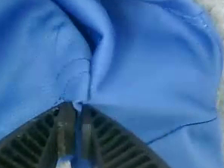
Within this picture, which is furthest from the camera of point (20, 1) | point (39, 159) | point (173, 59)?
point (173, 59)

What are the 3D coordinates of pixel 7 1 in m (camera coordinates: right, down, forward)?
(-0.040, -0.032, 0.129)

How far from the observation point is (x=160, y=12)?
5.85 inches

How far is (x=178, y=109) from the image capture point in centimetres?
15.2

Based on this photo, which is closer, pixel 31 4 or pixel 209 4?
pixel 31 4

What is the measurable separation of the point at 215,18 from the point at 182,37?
25 mm

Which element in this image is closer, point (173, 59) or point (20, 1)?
point (20, 1)

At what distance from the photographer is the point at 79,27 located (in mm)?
142

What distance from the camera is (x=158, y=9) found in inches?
5.83

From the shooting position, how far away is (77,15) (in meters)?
0.14

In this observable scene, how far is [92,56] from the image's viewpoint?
142 millimetres

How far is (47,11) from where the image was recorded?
13.6 cm

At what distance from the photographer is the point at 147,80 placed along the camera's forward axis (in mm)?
148

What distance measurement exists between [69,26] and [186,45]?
53 millimetres

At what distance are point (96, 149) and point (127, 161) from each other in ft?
0.04

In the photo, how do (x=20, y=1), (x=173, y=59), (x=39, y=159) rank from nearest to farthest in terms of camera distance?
(x=39, y=159)
(x=20, y=1)
(x=173, y=59)

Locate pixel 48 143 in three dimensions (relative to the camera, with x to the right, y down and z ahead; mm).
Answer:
(-20, 19, 108)

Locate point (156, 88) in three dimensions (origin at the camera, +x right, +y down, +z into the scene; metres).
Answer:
(0.019, 0.002, 0.149)

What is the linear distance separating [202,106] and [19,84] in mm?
81

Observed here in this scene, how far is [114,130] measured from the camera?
11.6 centimetres

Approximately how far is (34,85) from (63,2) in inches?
1.41
